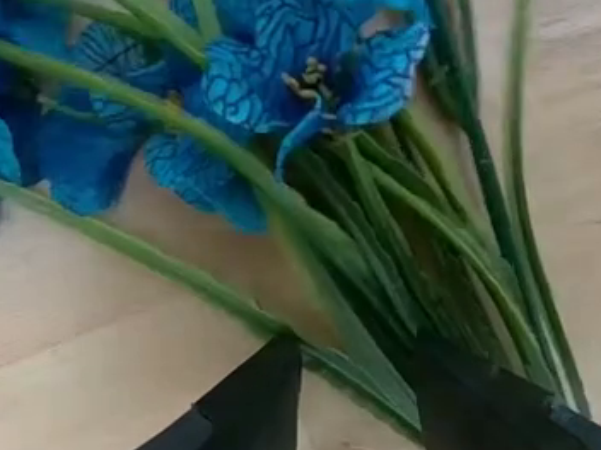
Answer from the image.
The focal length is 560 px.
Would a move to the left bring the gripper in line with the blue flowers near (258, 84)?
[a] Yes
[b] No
[a] Yes
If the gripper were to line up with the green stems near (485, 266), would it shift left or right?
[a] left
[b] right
[b] right
